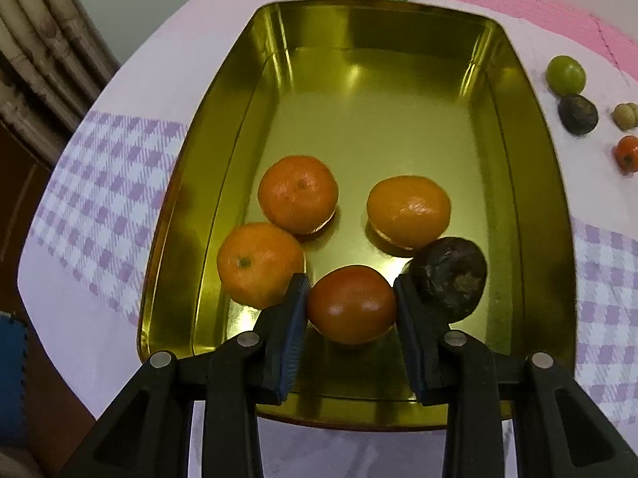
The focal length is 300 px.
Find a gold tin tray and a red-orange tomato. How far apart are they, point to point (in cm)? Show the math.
Gold tin tray: at (383, 89), depth ≈ 19.5 cm
Red-orange tomato: at (351, 305), depth ≈ 10.0 cm
Difference across the image ≈ 11.7 cm
Depth difference = 19.5 - 10.0 = 9.5 cm
Distance = √(difference across the image² + depth difference²) = √(11.7² + 9.5²) = 15.1 cm
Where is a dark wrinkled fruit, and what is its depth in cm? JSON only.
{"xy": [451, 276], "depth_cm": 11.9}
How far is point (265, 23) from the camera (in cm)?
18.1
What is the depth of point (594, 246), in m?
0.15
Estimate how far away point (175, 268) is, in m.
0.12
